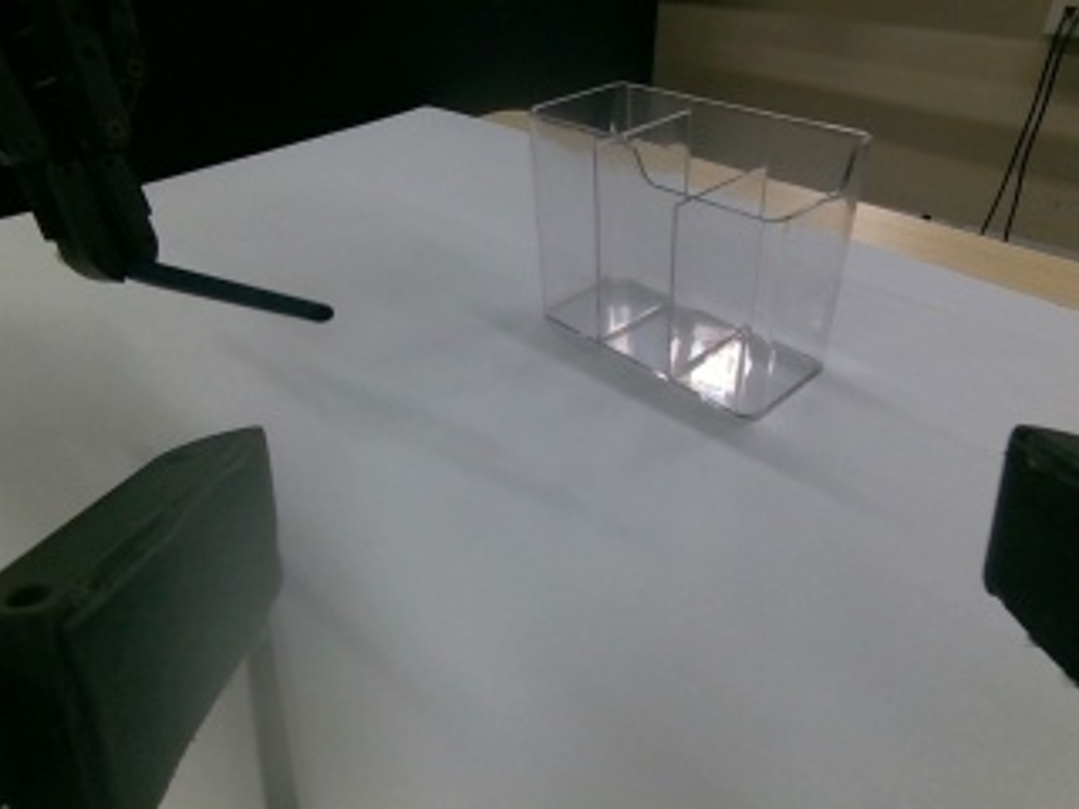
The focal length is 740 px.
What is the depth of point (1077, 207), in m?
1.265
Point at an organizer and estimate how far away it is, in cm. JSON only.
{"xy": [665, 220], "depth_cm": 27.5}
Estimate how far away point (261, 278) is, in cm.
41.6
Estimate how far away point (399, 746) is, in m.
0.192
